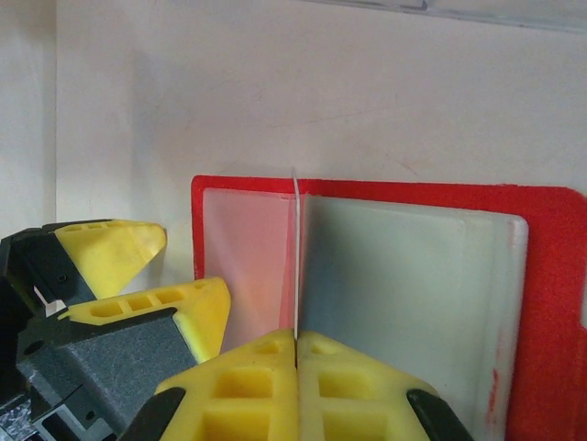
> Which is at less depth: point <475, 208> or point <203, 342>? Return JSON.
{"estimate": "point <475, 208>"}
> In three-dimensional space, how far apart are point <116, 84> and point <475, 208>? Answer in millimeters. Return JSON.
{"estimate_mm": 329}
> how far away is point <348, 76> from the camera in this shot
Answer in millimeters. Return JSON.
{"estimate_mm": 126}
> depth from camera for point <116, 84>
Answer in millimeters. Return JSON.
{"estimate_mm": 321}
